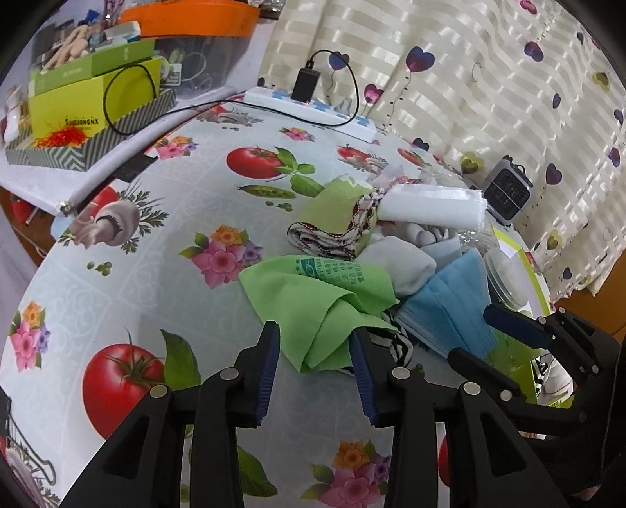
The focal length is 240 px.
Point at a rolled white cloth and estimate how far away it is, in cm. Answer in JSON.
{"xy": [430, 207], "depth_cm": 18.7}
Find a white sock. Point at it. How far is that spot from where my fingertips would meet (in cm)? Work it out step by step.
Where the fingertips would meet: pixel (312, 328), depth ~ 13.1 cm
White sock: pixel (407, 266), depth ~ 16.1 cm
Forward = object depth - fingertip depth = 16.1 - 13.1 = 3.0 cm
Right of the fingertips ~ 6.7 cm
Down from the fingertips ~ -3.4 cm
Straight-line distance = sqrt(forward**2 + right**2 + down**2) = sqrt(3.0**2 + 6.7**2 + (-3.4)**2) = 8.1 cm
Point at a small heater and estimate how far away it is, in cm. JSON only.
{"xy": [507, 192], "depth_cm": 39.9}
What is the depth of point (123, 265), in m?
0.135
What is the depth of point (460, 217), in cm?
17.1
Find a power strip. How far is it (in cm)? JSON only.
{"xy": [309, 110], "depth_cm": 36.9}
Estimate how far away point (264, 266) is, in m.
0.156
